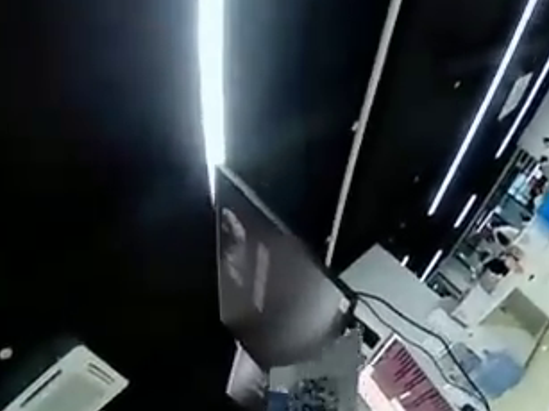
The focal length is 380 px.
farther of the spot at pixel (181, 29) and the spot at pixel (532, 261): the spot at pixel (532, 261)
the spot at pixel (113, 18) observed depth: 1.42 m
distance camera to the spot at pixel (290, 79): 2.39 m
